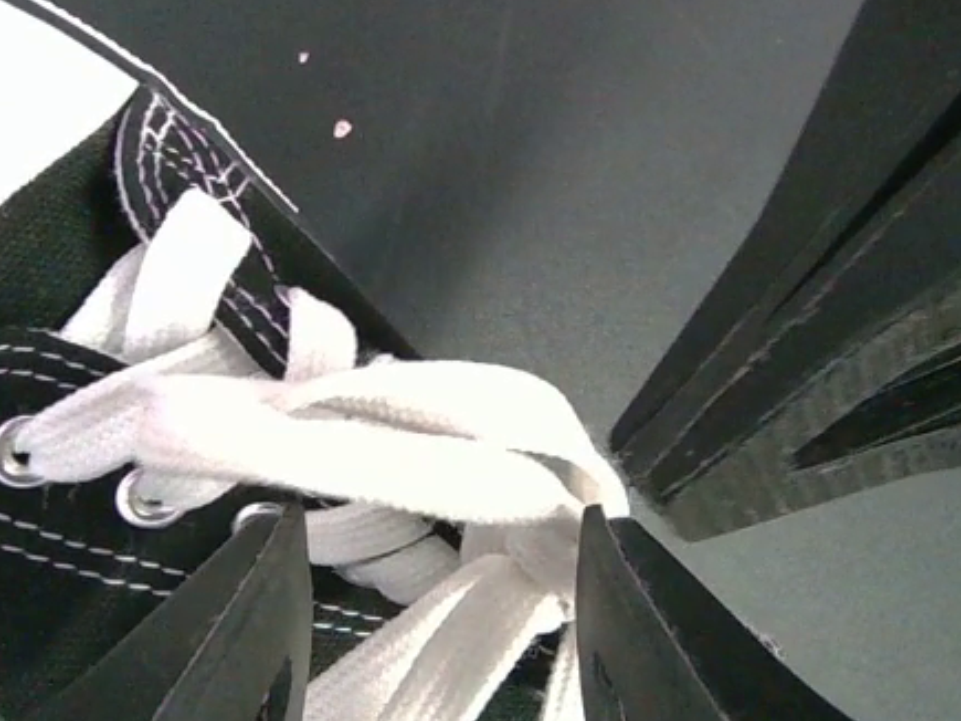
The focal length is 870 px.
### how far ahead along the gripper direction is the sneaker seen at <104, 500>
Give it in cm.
1.5 centimeters

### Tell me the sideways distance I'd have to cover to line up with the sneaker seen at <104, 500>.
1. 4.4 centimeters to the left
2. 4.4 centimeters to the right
1

